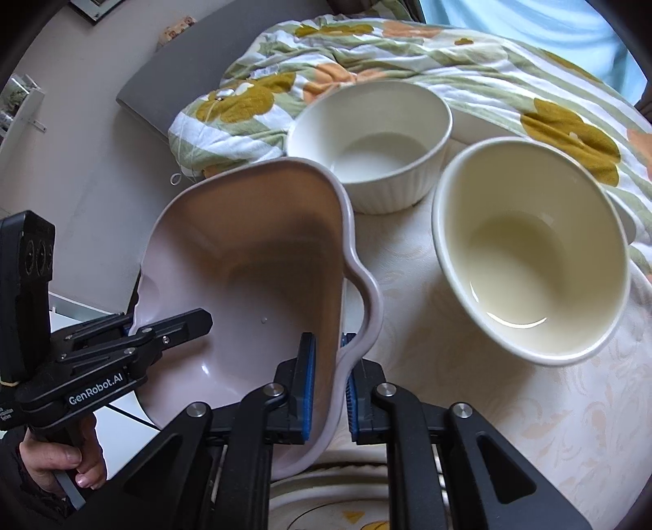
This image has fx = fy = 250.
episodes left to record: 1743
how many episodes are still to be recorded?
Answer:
1743 episodes
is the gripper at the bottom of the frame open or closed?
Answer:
It's partly open, with its two jaws on either side of the dish's rim.
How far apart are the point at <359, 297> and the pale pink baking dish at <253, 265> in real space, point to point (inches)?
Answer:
It's about 2.8 in.
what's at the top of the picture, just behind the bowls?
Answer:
It's fabric with a floral and striped pattern in green, yellow and orange.
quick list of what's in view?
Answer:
bowls, a dish, floral fabric, plates, table, grippers, a hand
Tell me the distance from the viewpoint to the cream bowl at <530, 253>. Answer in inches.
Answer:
The depth is 4.5 in.
